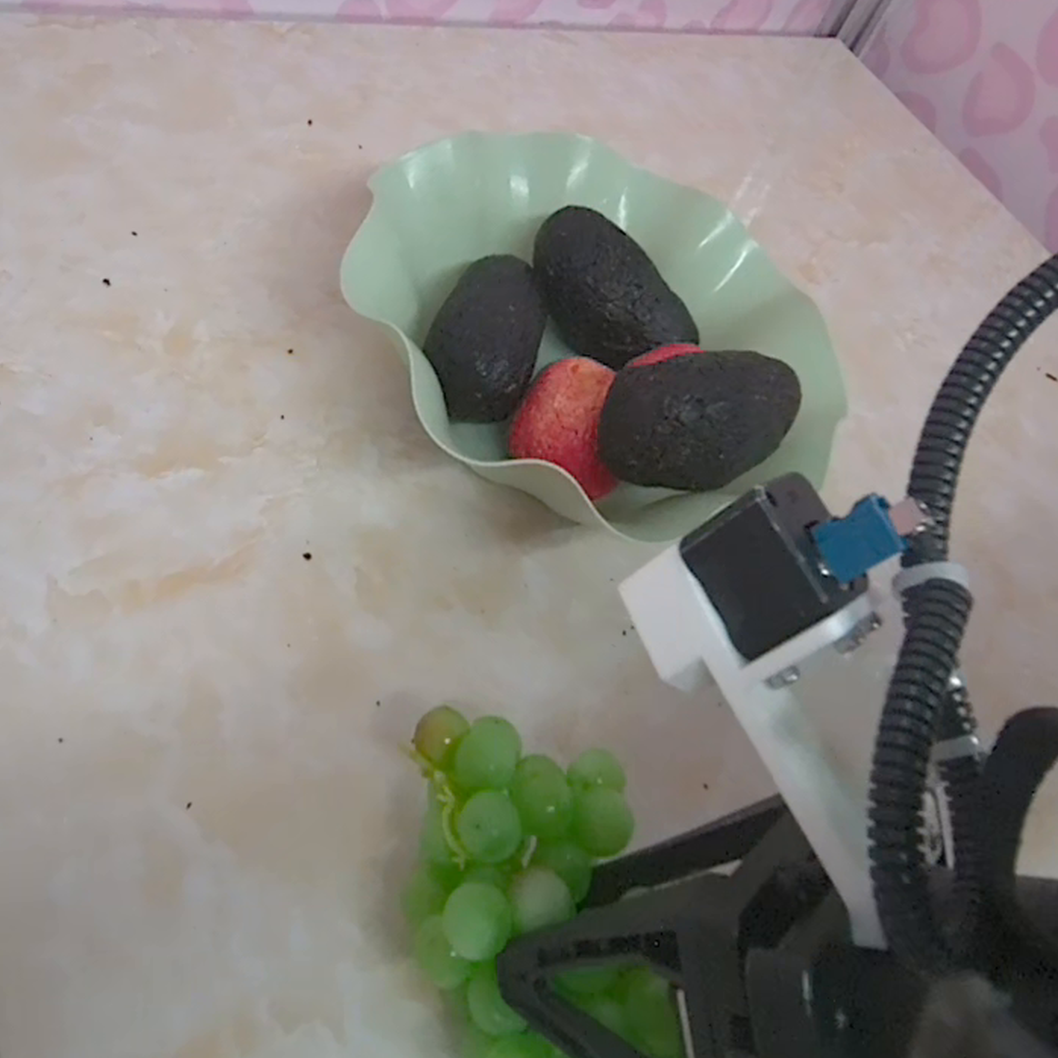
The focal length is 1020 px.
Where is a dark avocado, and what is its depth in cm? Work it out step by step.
Pixel: (487, 329)
Edges: (429, 328), (539, 348)
Size in pixels = √((539 - 429)² + (348 - 328)²) = 112 px
True size ≈ 4.7 cm
Depth = focal length × true size / size in pixels = 1020 × 4.7 / 112 = 42.8 cm
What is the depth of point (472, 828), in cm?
29.6
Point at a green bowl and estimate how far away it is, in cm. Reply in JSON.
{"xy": [467, 197], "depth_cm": 48.0}
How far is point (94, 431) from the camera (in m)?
0.399
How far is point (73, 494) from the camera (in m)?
0.378
